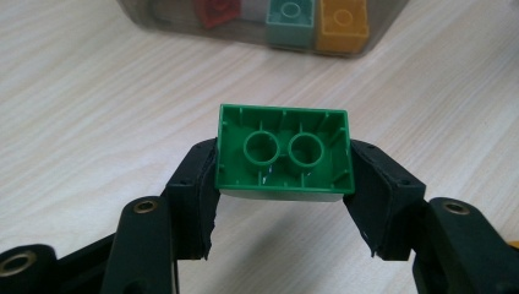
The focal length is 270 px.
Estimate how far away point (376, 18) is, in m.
0.17
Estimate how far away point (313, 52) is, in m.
0.20
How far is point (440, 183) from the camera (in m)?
0.16
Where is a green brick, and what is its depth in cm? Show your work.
Pixel: (285, 153)
Opposite edges: (218, 149), (350, 156)
Apparent span = sqrt((350 - 218)^2 + (156 - 149)^2) = 132 px
Physical span ≈ 4.7 cm
Depth = focal length * physical span / apparent span = 270 * 4.7 / 132 = 9.6 cm
